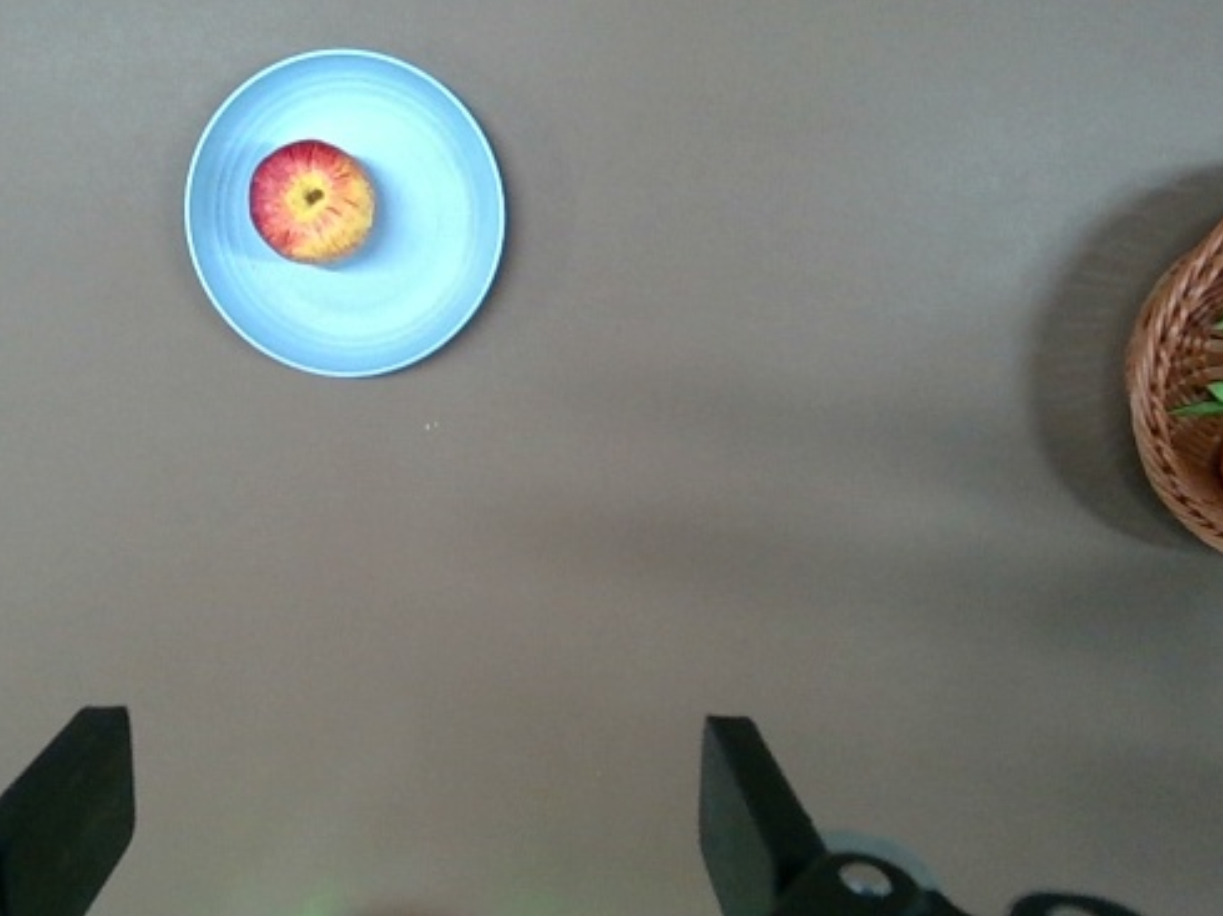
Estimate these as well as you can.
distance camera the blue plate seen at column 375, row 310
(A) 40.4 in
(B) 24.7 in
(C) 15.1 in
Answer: B
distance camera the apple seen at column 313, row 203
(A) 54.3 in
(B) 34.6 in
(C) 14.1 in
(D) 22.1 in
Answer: D
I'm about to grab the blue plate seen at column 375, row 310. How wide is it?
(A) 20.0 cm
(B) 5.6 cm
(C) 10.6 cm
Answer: A
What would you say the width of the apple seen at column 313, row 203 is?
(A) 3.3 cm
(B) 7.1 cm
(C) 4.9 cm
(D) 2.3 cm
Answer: B
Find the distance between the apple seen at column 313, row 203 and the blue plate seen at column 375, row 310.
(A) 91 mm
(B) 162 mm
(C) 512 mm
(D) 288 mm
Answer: A
